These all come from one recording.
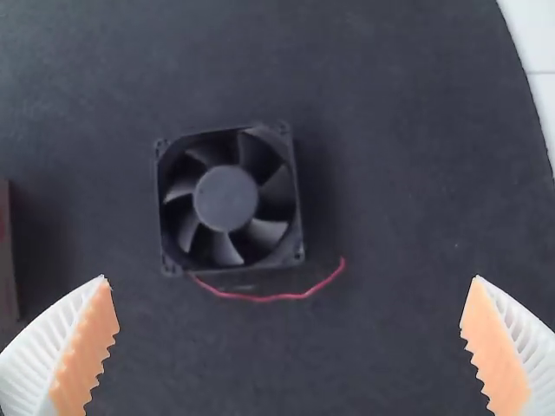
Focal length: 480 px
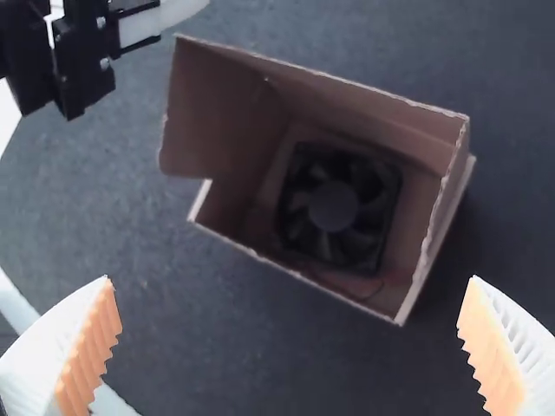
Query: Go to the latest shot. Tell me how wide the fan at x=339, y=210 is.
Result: That'd be about 9.3 cm.
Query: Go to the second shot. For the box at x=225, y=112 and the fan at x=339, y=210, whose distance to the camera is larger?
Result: The fan is deeper.
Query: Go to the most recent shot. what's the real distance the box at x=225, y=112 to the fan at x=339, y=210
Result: Approximately 12.2 cm.
